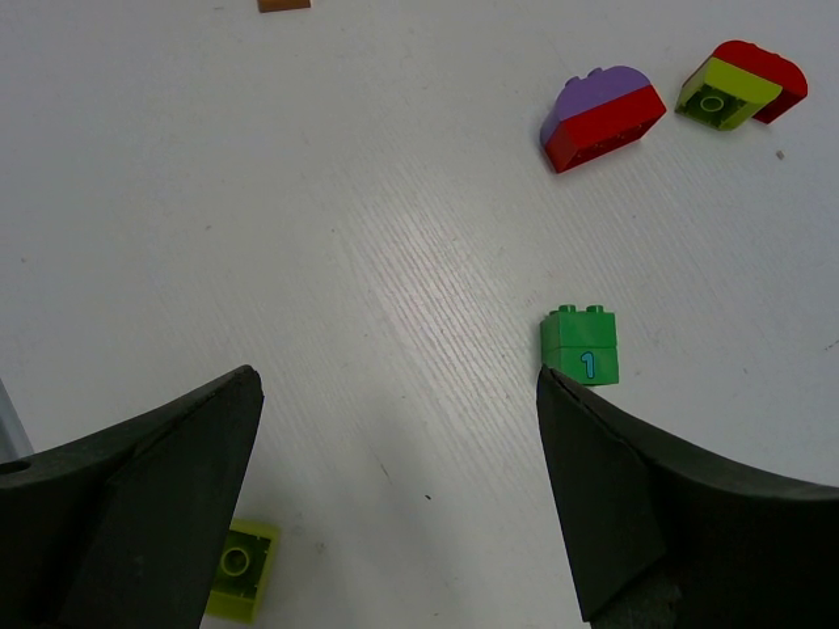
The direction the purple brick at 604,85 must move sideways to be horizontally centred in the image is left.
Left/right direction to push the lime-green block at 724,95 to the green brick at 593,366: left.
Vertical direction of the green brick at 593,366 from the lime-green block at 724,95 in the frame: down
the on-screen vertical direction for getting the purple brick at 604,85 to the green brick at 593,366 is down
